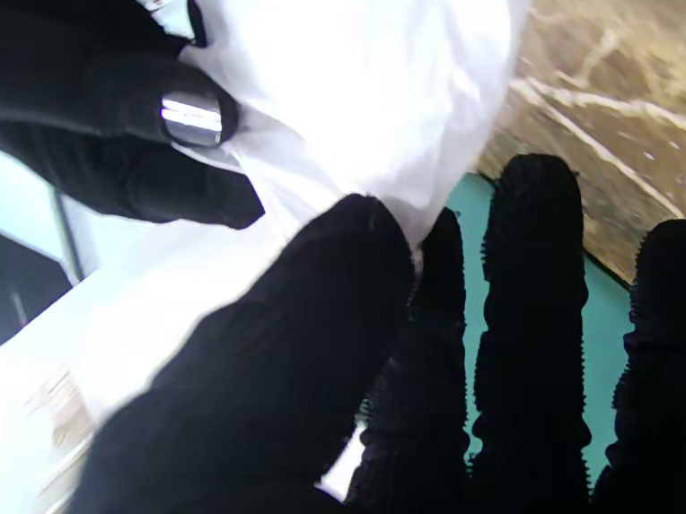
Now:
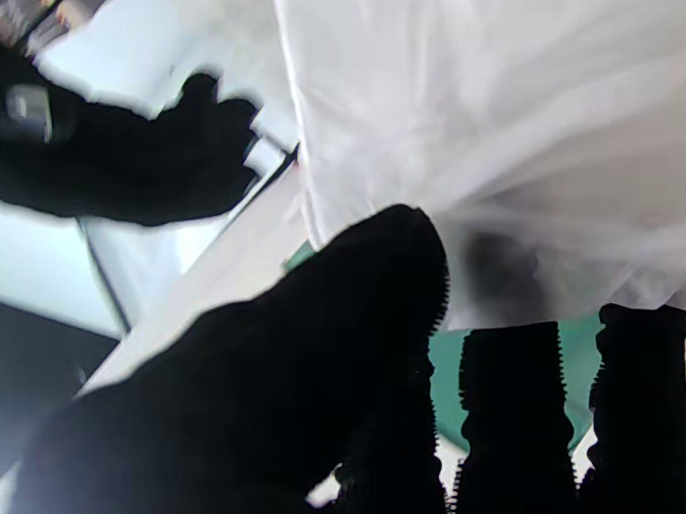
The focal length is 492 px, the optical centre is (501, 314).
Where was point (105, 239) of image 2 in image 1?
hidden
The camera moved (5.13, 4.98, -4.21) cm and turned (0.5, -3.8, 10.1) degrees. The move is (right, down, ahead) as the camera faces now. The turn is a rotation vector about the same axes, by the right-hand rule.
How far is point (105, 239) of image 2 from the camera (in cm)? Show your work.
Match in image 1: hidden, so can't triangulate
Depth by eye ≈ 211.3 cm
